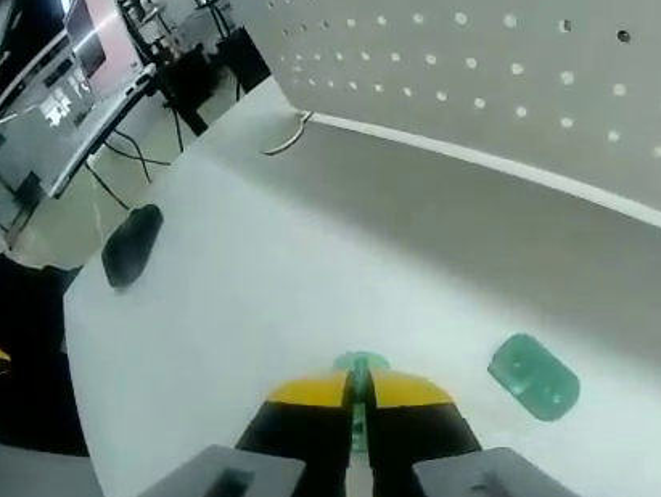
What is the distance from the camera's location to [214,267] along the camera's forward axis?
10.20 inches

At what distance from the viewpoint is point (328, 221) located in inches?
9.19

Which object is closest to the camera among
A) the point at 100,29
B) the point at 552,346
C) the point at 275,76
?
the point at 552,346

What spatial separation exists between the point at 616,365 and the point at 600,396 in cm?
1.6

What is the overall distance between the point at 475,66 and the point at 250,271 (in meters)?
0.194

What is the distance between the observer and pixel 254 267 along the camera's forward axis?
0.785 ft

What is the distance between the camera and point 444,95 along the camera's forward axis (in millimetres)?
179

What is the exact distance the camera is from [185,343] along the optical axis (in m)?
0.226

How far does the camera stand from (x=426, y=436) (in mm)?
75

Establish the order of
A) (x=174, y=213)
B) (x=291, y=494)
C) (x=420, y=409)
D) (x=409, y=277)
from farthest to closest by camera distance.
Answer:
1. (x=174, y=213)
2. (x=409, y=277)
3. (x=420, y=409)
4. (x=291, y=494)

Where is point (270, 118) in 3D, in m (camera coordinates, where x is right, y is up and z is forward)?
(-0.070, 0.148, 0.368)

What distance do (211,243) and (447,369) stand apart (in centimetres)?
21.3

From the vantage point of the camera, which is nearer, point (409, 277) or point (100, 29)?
point (409, 277)

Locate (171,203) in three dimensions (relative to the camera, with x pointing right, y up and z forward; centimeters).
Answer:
(-18.3, 4.7, 35.7)

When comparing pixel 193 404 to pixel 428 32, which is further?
pixel 193 404

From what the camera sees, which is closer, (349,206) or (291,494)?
(291,494)

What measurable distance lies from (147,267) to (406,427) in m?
0.304

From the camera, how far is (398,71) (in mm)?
186

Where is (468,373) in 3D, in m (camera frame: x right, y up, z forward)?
(0.062, -0.059, 0.140)

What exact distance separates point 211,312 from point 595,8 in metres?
0.278

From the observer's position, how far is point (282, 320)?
20.3 cm

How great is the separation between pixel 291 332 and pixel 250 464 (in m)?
0.137

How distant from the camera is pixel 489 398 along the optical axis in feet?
0.425
